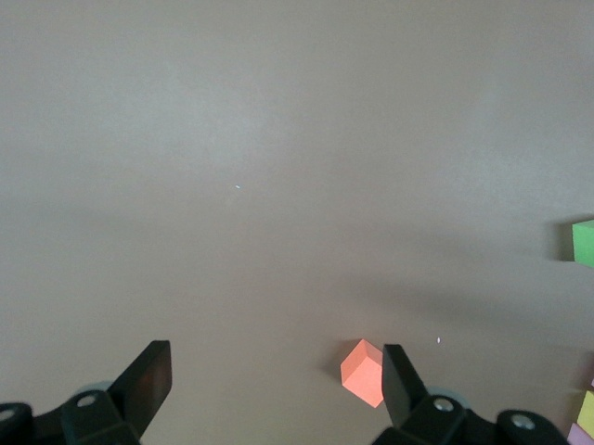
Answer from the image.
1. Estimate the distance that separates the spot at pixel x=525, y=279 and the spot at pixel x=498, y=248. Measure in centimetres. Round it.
7
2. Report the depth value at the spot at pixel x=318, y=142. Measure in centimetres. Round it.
54
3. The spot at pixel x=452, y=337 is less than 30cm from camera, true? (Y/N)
N
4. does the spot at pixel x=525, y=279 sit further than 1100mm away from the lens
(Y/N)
N
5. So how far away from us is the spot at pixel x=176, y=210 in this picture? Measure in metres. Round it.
0.57
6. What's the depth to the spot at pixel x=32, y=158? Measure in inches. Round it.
22
